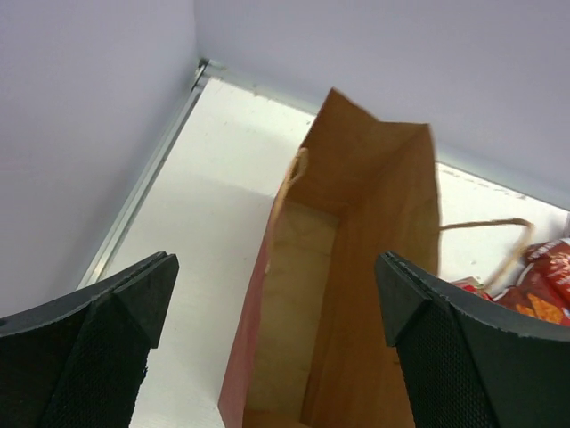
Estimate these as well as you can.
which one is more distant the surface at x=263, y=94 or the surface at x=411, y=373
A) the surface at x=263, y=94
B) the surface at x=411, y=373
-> A
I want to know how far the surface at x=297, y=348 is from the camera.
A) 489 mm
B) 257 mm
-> A
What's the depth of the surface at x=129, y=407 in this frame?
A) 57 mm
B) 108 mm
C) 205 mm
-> B
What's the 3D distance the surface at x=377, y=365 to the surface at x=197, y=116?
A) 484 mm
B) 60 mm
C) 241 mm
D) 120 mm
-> A
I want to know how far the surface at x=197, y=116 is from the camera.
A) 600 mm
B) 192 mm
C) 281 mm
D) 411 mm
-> A
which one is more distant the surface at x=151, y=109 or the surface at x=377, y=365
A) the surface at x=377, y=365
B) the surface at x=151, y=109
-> B
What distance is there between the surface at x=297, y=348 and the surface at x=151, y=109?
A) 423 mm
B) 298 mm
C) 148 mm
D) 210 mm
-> A
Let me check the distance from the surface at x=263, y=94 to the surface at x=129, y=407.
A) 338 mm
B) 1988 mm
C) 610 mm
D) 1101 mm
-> C
